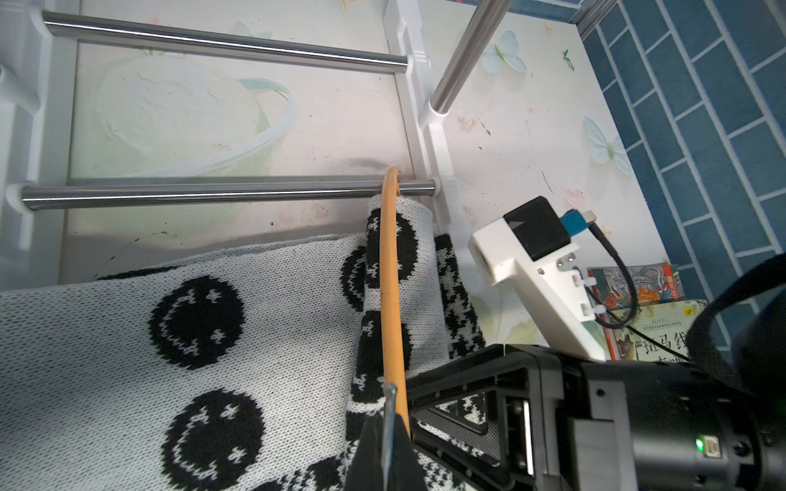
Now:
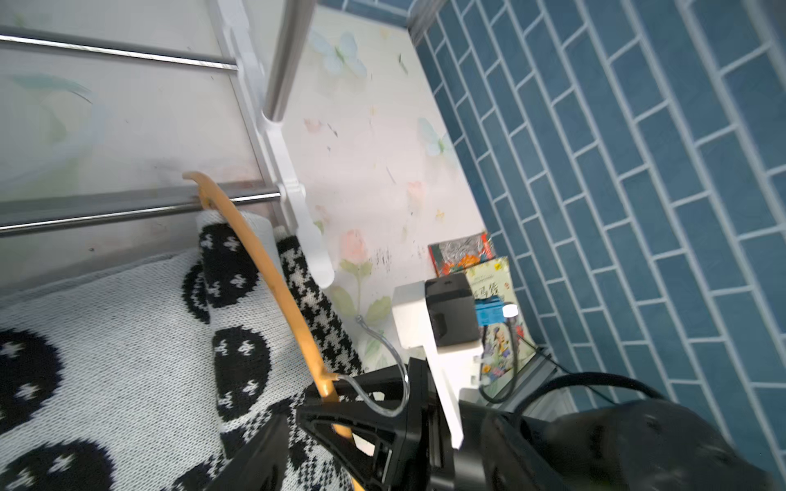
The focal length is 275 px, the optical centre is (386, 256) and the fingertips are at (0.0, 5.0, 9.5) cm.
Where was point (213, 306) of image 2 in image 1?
[368, 286]
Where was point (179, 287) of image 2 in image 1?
[339, 268]
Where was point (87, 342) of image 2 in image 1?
[264, 304]
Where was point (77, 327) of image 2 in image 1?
[259, 288]
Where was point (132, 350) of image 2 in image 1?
[294, 321]
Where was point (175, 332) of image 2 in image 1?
[330, 312]
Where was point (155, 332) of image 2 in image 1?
[314, 308]
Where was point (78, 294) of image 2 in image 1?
[263, 259]
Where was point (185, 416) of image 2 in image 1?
[327, 401]
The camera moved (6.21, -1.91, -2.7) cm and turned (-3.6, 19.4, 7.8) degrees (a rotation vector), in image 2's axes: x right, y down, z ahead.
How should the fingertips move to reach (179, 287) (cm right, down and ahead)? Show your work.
Same point in image 1: (339, 268)
Lens distortion: small
Corrected for the turn = (339, 268) rotated by (3.6, -19.4, -7.8) degrees = (235, 265)
Disparity in x = 235 - 179 = 56 px
Pixels from centre = 235 - 386 = -151 px
Depth = (focal length × move right - pixels from centre × move ahead) / disparity = (275 × 6.21 - (-151) × (-2.7)) / 56 = (1707.75 - 407.7) / 56 = 1300.05 / 56 = 23.2 cm
Right of the camera ≈ -17.5 cm
Down from the camera ≈ 2.4 cm
From the fingertips = (right, down, depth) - fingertips = (-17.5, 2.4, 23.2) - (0.0, 5.0, 9.5) = (-17.5, -2.6, 13.7) cm
Between the fingers? no
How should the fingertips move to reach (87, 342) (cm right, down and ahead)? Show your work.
Same point in image 1: (264, 304)
Lens distortion: small
Corrected for the turn = (264, 304) rotated by (3.6, -19.4, -7.8) degrees = (139, 323)
Disparity in x = 139 - 87 = 52 px
Pixels from centre = 139 - 386 = -247 px
Depth = (focal length × move right - pixels from centre × move ahead) / disparity = (275 × 6.21 - (-247) × (-2.7)) / 52 = (1707.75 - 666.9) / 52 = 1040.85 / 52 = 20.0 cm
Right of the camera ≈ -21.8 cm
Down from the camera ≈ 5.8 cm
From the fingertips = (right, down, depth) - fingertips = (-21.8, 5.8, 20.0) - (0.0, 5.0, 9.5) = (-21.8, 0.8, 10.5) cm
Between the fingers? no
